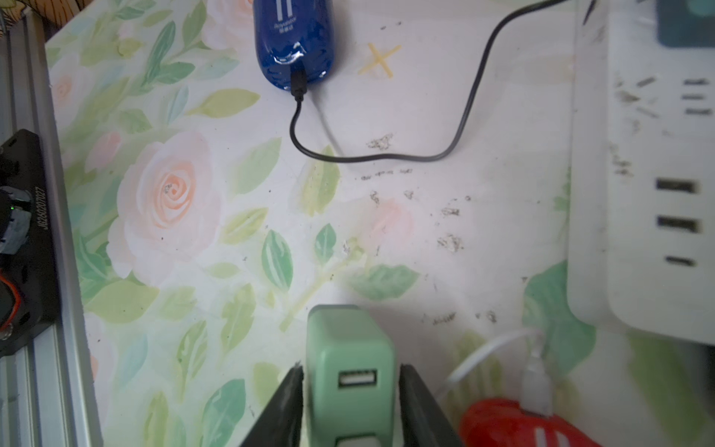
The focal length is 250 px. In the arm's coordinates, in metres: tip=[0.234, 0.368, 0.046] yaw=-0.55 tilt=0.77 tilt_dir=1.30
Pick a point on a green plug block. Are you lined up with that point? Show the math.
Green plug block: pixel (348, 382)
Spot straight below the gripper: (352, 377)
Offset right in the image ≈ 0.004 m
Offset up in the image ≈ 0.003 m
Image right, in the arm's axes = (cos(yaw), sin(yaw)) = (cos(-0.55), sin(-0.55)) = (0.853, -0.523)
Image up, in the arm's axes = (-sin(yaw), cos(yaw)) = (0.523, 0.853)
Move = offset right * image right + offset up * image up = 0.004 * (0.853, -0.523) + 0.003 * (0.523, 0.853) = (0.005, 0.000) m
New position = tip + move = (0.234, 0.368) + (0.005, 0.000) = (0.239, 0.368) m
Distance to move = sqrt(0.005^2 + 0.000^2) = 0.005 m
Lined up (within 0.02 m)? 0.005 < 0.02, so yes
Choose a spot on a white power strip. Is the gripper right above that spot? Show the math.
White power strip: pixel (641, 231)
Spot straight below the gripper: (352, 377)
Offset right in the image ≈ 0.107 m
Offset up in the image ≈ 0.051 m
Image right, in the arm's axes = (cos(yaw), sin(yaw)) = (cos(-0.55), sin(-0.55)) = (0.853, -0.523)
Image up, in the arm's axes = (-sin(yaw), cos(yaw)) = (0.523, 0.853)
Move = offset right * image right + offset up * image up = 0.107 * (0.853, -0.523) + 0.051 * (0.523, 0.853) = (0.118, -0.012) m
New position = tip + move = (0.234, 0.368) + (0.118, -0.012) = (0.352, 0.356) m
Distance to move = sqrt(0.118^2 + (-0.012)^2) = 0.119 m
Lined up (within 0.02 m)? 0.119 >= 0.02, so no
